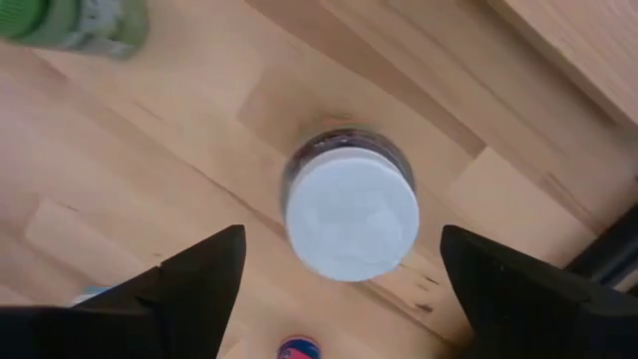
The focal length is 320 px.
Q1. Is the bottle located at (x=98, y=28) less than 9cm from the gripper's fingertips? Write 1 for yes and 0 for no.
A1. 0

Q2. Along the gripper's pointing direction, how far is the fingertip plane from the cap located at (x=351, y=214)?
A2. Roughly 1.1cm.

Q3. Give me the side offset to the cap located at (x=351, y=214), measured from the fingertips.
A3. Right: 0.2cm.

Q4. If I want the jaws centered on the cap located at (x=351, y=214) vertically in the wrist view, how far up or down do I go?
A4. Up: 0.3cm.

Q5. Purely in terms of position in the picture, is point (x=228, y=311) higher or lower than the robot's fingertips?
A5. Lower.

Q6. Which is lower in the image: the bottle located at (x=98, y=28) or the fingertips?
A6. The fingertips.

